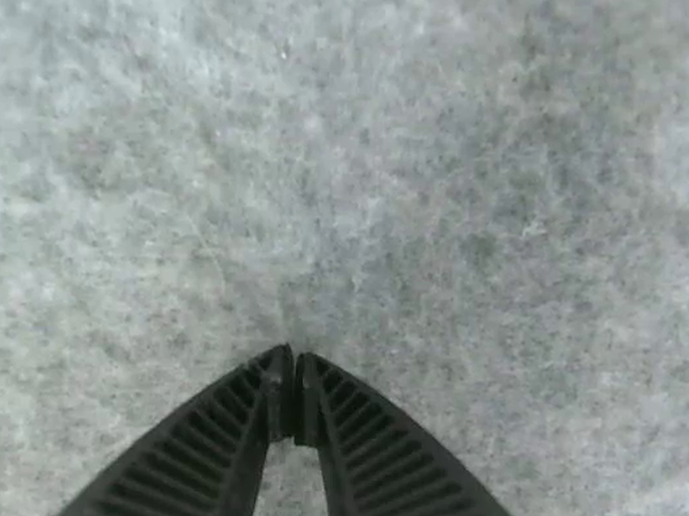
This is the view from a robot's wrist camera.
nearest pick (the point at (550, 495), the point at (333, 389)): The point at (333, 389).
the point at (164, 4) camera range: 10.9 centimetres.
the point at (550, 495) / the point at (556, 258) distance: 5.4 centimetres.
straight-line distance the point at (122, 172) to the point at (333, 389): 5.7 centimetres.
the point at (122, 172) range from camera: 11.1 centimetres.
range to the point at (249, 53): 11.2 centimetres.
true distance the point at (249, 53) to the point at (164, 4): 1.7 centimetres.
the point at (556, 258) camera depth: 12.7 centimetres.
